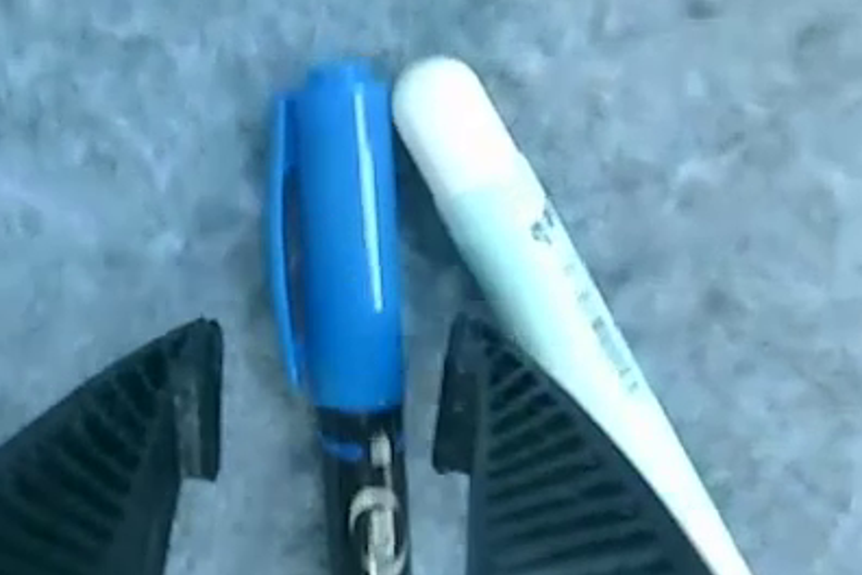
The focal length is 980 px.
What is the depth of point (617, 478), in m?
0.095
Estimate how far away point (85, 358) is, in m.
0.128
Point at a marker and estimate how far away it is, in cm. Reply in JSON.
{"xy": [329, 210], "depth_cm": 11.7}
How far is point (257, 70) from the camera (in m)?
0.123
